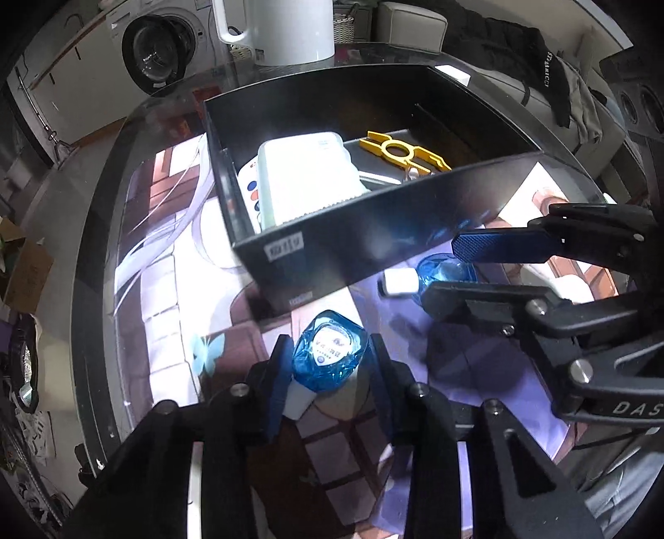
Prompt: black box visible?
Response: yep

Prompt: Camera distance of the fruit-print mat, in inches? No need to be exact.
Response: I can't find the fruit-print mat in this picture.

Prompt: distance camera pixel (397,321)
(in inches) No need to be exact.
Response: Pixel (397,321) sits about 5 inches away.

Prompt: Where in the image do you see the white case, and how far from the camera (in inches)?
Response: (307,178), 5 inches

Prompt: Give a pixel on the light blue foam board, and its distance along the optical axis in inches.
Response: The camera can't see the light blue foam board from here.

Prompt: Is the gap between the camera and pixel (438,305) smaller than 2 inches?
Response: nope

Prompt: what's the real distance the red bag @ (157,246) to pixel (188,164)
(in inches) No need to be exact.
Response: I don't see the red bag anywhere in the frame.

